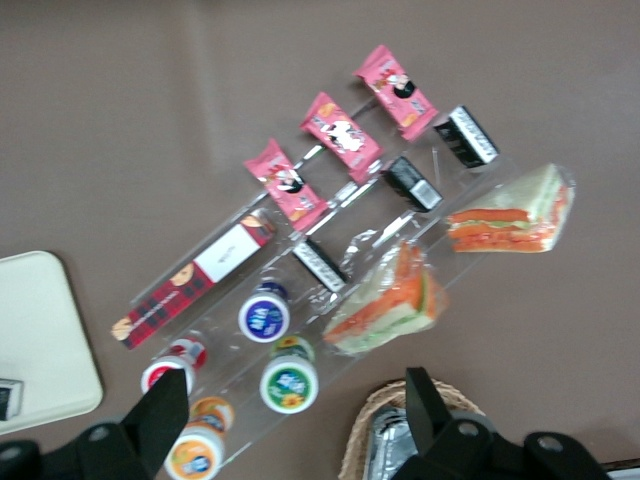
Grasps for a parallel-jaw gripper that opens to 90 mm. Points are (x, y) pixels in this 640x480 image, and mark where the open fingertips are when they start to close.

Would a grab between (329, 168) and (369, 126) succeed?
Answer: Yes

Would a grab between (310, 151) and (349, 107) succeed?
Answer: Yes

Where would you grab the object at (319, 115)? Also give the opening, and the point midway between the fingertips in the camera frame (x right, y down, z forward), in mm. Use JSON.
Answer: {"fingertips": [[324, 156], [356, 120]], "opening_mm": 68, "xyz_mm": [22, -146, 550]}

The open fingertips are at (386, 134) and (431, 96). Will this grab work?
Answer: No

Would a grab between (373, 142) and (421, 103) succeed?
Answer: No

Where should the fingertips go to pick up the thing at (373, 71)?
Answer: [[372, 116], [412, 78]]

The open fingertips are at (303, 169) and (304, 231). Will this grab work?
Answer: No

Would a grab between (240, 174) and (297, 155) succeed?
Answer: Yes

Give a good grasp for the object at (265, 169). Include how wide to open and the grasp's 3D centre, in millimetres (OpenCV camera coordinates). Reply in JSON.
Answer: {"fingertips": [[268, 202], [304, 170]], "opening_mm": 69, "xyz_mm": [-54, -78, 554]}

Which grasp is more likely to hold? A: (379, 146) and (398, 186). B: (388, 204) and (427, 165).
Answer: B

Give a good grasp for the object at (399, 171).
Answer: [[393, 200], [423, 171]]

